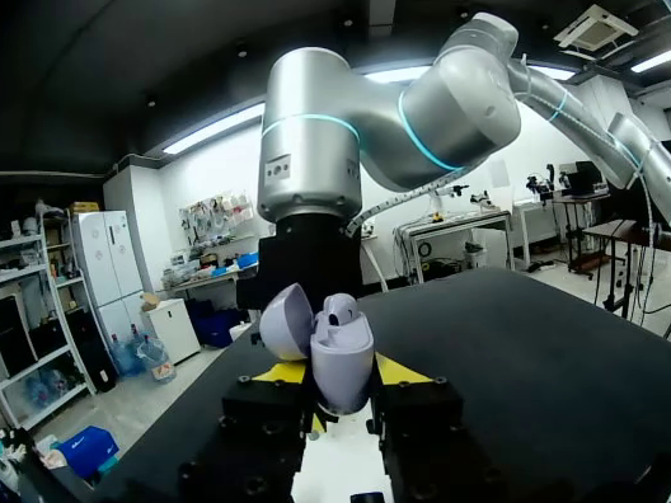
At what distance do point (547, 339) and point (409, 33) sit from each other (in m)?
3.39

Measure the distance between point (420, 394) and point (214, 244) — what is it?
3.62 meters

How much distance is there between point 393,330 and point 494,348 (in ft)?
0.62

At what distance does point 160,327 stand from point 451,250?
10.538 ft

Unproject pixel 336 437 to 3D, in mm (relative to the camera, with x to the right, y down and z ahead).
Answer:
(-1, 182, 217)

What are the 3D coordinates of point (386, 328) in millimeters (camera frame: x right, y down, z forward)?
(93, 140, 468)

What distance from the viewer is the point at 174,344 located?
2.25 m

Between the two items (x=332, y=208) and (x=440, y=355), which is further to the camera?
(x=440, y=355)

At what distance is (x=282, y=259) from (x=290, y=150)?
0.09 metres

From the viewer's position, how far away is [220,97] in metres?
2.63

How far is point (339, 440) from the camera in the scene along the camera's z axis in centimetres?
21.3

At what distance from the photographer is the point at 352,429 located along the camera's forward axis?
22.5cm

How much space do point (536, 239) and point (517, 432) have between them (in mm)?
3824

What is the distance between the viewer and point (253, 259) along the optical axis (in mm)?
2846

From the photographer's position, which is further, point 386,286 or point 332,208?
point 386,286

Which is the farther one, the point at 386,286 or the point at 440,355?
the point at 386,286

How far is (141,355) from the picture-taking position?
5.858ft

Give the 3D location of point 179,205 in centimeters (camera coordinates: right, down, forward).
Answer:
(-225.6, -67.3, 337.9)

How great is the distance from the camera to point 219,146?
323.0cm

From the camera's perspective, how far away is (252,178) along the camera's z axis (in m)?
3.21

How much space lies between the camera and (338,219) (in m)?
0.22

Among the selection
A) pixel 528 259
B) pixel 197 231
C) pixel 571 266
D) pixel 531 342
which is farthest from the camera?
pixel 197 231

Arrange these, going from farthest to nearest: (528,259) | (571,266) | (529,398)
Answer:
1. (528,259)
2. (571,266)
3. (529,398)
